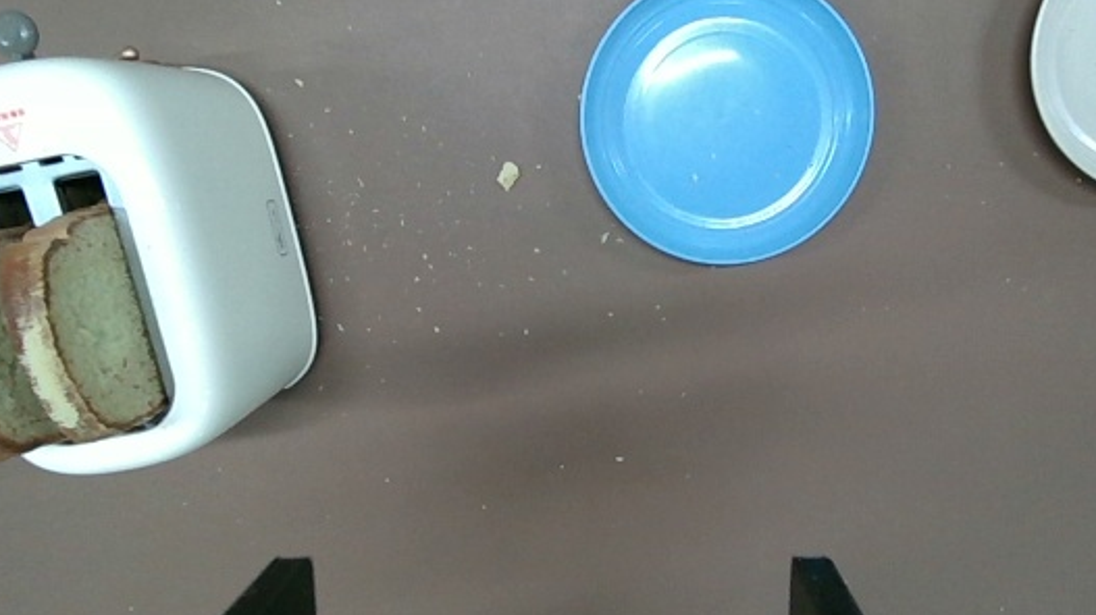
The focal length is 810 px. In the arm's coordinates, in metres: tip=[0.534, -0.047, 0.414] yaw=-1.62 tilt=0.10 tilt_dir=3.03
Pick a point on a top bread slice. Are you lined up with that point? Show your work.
Top bread slice: pixel (80, 333)
Going straight down, the gripper lands at: (595, 245)
Offset right in the picture ≈ -0.235 m
Offset up in the picture ≈ -0.004 m
Picture right, in the arm's axes = (cos(yaw), sin(yaw)) = (cos(-1.62), sin(-1.62)) = (-0.049, -0.999)
Picture up, in the arm's axes = (-sin(yaw), cos(yaw)) = (0.999, -0.049)
Move = offset right × picture right + offset up × picture up = -0.235 × (-0.049, -0.999) + (-0.004) × (0.999, -0.049) = (0.008, 0.235) m
Target = tip + move = (0.534, -0.047) + (0.008, 0.235) = (0.542, 0.188) m
Length of the move = √(0.008² + 0.235²) = 0.235 m
Lined up (within 0.02 m)? 0.235 ≥ 0.02, so no
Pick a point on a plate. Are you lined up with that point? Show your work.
Plate: pixel (726, 100)
Going straight down, the gripper lands at: (595, 245)
Offset right in the picture ≈ 0.092 m
Offset up in the picture ≈ 0.100 m
Picture right, in the arm's axes = (cos(yaw), sin(yaw)) = (cos(-1.62), sin(-1.62)) = (-0.049, -0.999)
Picture up, in the arm's axes = (-sin(yaw), cos(yaw)) = (0.999, -0.049)
Move = offset right × picture right + offset up × picture up = 0.092 × (-0.049, -0.999) + 0.100 × (0.999, -0.049) = (0.095, -0.097) m
Target = tip + move = (0.534, -0.047) + (0.095, -0.097) = (0.629, -0.144) m
Length of the move = √(0.095² + (-0.097)²) = 0.136 m
Lined up (within 0.02 m)? 0.136 ≥ 0.02, so no
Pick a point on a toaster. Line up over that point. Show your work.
Toaster: pixel (42, 138)
Going straight down, the gripper lands at: (595, 245)
Offset right in the picture ≈ -0.275 m
Offset up in the picture ≈ 0.086 m
Picture right, in the arm's axes = (cos(yaw), sin(yaw)) = (cos(-1.62), sin(-1.62)) = (-0.049, -0.999)
Picture up, in the arm's axes = (-sin(yaw), cos(yaw)) = (0.999, -0.049)
Move = offset right × picture right + offset up × picture up = -0.275 × (-0.049, -0.999) + 0.086 × (0.999, -0.049) = (0.099, 0.271) m
Target = tip + move = (0.534, -0.047) + (0.099, 0.271) = (0.633, 0.224) m
Length of the move = √(0.099² + 0.271²) = 0.289 m
Lined up before moving (within 0.02 m)? 0.289 ≥ 0.02, so no
